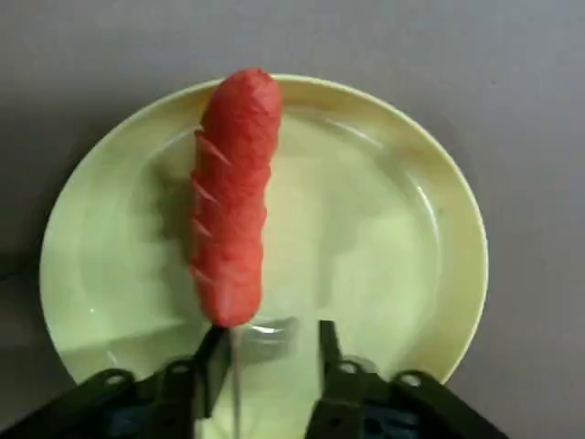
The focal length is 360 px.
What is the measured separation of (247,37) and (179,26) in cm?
2.4

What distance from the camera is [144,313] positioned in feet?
0.531

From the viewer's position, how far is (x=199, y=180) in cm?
11.3

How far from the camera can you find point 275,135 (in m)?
0.107

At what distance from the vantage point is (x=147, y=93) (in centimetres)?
13.3

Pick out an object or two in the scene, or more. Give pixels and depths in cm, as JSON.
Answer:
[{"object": "yellow plate", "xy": [384, 265], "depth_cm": 16.4}, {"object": "sausage", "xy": [239, 192], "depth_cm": 11.0}]

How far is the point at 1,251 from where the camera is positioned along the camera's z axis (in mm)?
149

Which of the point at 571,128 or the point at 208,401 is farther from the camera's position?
the point at 571,128

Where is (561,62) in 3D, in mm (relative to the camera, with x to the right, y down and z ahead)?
(109, -66, 143)

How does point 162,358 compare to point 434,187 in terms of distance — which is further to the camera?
point 162,358

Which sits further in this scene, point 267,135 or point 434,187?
point 434,187

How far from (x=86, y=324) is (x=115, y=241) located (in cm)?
4.1

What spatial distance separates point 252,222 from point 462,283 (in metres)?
0.102

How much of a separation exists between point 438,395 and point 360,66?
0.381 feet

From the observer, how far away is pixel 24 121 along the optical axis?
133mm

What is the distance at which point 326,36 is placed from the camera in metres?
0.132

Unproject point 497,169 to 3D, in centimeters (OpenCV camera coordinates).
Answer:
(9.0, -2.4, 15.6)

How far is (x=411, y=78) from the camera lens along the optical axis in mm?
140
